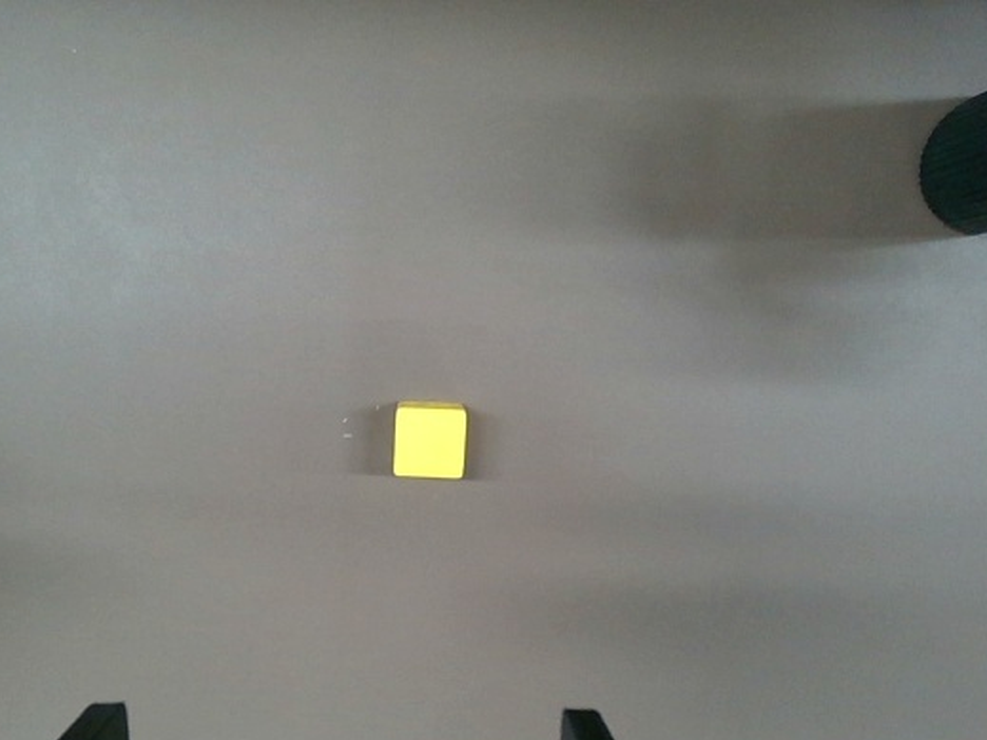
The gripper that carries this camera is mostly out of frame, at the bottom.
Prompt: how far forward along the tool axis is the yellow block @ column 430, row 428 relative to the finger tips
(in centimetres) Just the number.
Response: 36.2

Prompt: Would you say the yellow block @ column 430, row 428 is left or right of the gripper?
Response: right

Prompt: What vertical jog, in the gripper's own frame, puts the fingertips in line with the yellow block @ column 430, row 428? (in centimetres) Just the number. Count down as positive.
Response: -4.0

